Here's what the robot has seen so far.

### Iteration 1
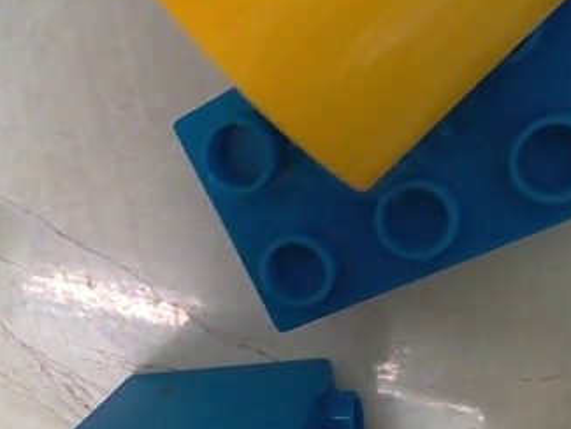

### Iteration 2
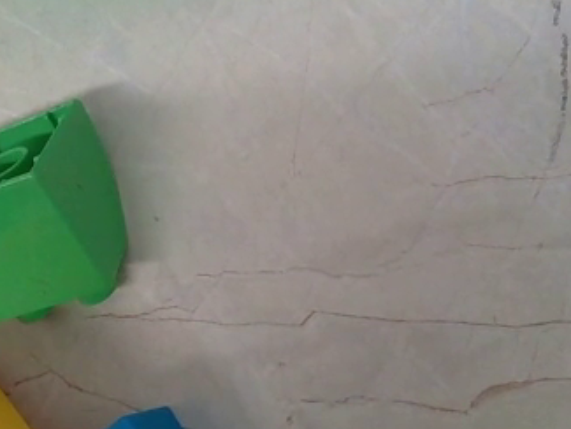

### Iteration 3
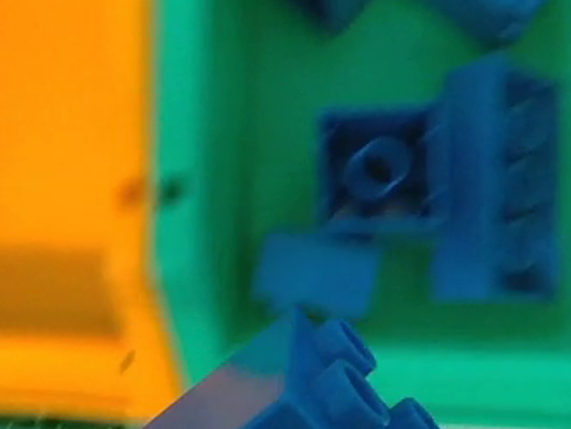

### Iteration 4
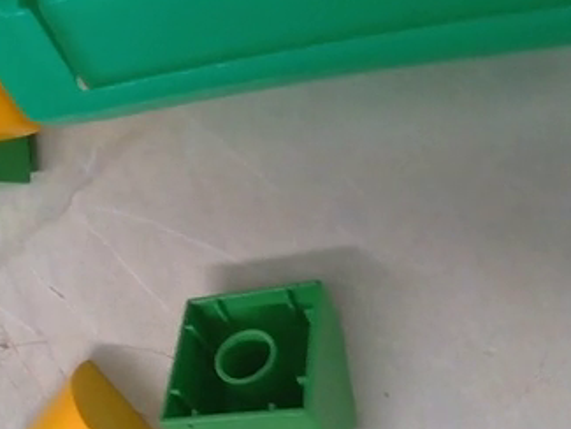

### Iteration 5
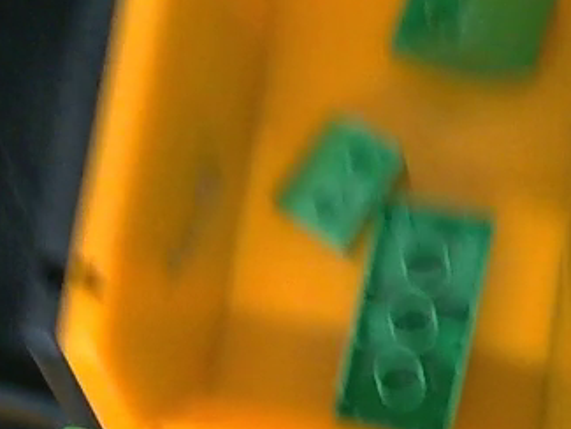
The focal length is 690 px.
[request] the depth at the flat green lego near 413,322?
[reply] 18.9 cm.
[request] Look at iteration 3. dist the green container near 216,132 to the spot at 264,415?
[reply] 10.7 cm.
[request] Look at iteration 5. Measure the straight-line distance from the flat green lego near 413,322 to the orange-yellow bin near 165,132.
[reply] 8.3 cm.
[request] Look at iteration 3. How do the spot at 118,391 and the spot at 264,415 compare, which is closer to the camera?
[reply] The spot at 264,415.
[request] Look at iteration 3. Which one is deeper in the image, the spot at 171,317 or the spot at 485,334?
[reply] The spot at 485,334.
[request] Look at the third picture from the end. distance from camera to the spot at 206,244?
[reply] 15.3 cm.
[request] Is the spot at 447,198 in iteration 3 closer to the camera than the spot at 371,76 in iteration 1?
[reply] No.
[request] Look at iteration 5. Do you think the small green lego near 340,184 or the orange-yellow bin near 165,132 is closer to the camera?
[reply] The orange-yellow bin.
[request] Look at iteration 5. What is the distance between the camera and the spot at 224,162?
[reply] 20.4 cm.
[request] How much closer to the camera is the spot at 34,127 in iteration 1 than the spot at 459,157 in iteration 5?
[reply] 9.6 cm.
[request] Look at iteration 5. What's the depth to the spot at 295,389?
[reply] 21.1 cm.
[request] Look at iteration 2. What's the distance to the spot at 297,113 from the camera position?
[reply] 14.4 cm.
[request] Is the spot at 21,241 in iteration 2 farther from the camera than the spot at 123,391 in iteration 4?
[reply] No.
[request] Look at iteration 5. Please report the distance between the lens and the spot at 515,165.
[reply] 21.0 cm.
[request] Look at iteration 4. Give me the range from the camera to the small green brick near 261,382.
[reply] 13.3 cm.
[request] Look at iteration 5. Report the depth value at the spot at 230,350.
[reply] 21.7 cm.
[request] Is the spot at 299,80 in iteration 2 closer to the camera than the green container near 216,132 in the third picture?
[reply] Yes.
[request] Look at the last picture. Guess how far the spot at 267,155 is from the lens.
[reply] 22.6 cm.
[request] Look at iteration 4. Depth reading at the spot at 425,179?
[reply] 14.6 cm.
